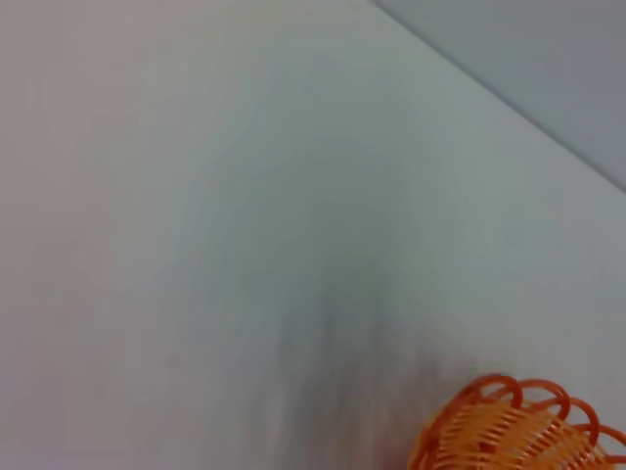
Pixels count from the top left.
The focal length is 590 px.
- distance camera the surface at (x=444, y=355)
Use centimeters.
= 27.6
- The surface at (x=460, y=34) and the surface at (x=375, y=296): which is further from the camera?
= surface at (x=460, y=34)
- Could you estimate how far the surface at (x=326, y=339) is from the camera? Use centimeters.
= 23.5
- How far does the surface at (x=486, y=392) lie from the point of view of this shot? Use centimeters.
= 27.9
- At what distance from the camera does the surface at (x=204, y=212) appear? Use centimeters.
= 21.8
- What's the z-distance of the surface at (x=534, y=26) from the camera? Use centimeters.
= 34.6
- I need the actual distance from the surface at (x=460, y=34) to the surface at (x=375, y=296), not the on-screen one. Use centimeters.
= 18.5
